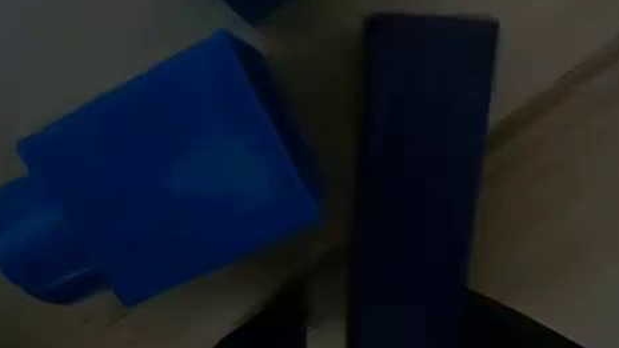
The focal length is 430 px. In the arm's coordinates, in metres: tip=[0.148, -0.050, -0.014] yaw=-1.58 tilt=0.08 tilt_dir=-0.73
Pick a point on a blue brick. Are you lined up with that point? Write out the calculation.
Blue brick: pixel (168, 174)
Where the gripper would land: (383, 304)
Offset right in the picture ≈ -0.037 m
Offset up in the picture ≈ 0.039 m
Picture right, in the arm's axes = (cos(yaw), sin(yaw)) = (cos(-1.58), sin(-1.58)) = (-0.009, -1.000)
Picture up, in the arm's axes = (-sin(yaw), cos(yaw)) = (1.000, -0.009)
Move = offset right · picture right + offset up · picture up = -0.037 · (-0.009, -1.000) + 0.039 · (1.000, -0.009) = (0.039, 0.037) m
Target = tip + move = (0.148, -0.050) + (0.039, 0.037) = (0.187, -0.013) m
Distance to move = √(0.039² + 0.037²) = 0.054 m
Lined up (within 0.02 m)? 0.054 ≥ 0.02, so no
